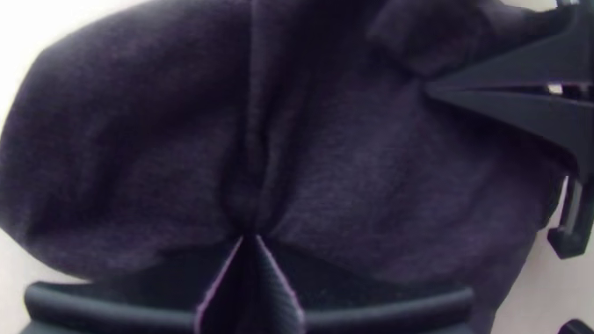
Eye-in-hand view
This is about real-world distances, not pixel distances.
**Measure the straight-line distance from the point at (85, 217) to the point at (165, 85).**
0.055 m

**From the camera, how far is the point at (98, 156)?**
0.086 m

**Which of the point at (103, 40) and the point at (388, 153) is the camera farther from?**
the point at (388, 153)

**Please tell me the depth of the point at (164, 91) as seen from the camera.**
0.093 m

